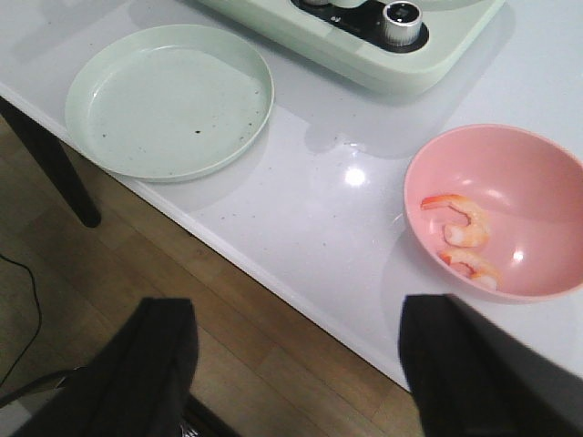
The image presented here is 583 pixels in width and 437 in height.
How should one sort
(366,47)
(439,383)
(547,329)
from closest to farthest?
(439,383)
(547,329)
(366,47)

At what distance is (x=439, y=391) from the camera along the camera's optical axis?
0.086m

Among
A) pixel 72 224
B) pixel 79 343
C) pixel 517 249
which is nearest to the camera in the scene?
pixel 517 249

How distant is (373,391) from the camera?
1.011m

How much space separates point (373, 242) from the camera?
353 mm

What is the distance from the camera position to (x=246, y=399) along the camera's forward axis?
1016mm

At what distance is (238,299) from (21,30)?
2.576 feet

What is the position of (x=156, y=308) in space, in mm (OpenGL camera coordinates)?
(-34, -26, -115)

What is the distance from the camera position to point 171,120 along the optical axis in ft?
1.341

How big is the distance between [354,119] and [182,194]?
0.555ft

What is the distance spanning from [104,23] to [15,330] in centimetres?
94.0

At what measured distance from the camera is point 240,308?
1117 mm

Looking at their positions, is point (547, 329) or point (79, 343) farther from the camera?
point (79, 343)

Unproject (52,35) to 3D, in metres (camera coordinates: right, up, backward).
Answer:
(-0.251, 0.184, -0.481)

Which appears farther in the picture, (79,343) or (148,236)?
(148,236)

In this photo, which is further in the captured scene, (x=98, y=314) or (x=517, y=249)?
(x=98, y=314)

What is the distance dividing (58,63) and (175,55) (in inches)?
4.73

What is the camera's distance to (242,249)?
0.351 meters

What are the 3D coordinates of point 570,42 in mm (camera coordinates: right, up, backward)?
(287, 169, -461)

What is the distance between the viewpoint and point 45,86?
0.444 m

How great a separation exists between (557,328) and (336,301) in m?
0.155

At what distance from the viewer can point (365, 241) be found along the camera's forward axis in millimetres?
353

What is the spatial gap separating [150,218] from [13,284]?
15.06 inches
